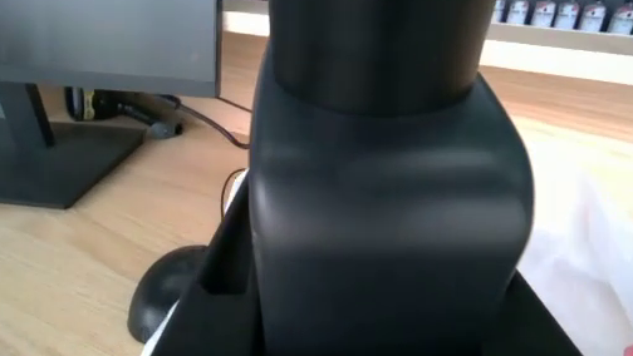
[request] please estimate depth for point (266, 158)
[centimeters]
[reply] Roughly 6 centimeters.
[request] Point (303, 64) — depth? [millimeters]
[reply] Roughly 63 millimeters.
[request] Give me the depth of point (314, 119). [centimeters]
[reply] Roughly 6 centimeters.
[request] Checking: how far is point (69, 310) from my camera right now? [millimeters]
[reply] Roughly 352 millimeters.
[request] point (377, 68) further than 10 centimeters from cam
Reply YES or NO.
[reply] NO.
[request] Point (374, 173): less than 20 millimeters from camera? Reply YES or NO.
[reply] NO.
